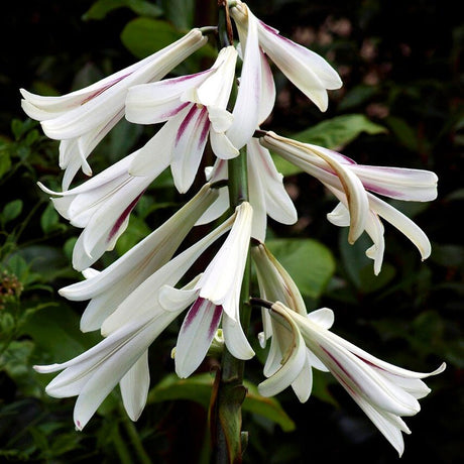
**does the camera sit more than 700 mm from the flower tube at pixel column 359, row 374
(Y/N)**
Y

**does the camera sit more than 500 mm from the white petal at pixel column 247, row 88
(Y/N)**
Y

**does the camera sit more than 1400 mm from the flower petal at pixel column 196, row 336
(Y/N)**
N

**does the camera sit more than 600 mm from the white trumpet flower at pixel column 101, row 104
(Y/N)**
Y

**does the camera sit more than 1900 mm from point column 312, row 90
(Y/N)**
N

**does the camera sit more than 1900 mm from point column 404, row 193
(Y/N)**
N

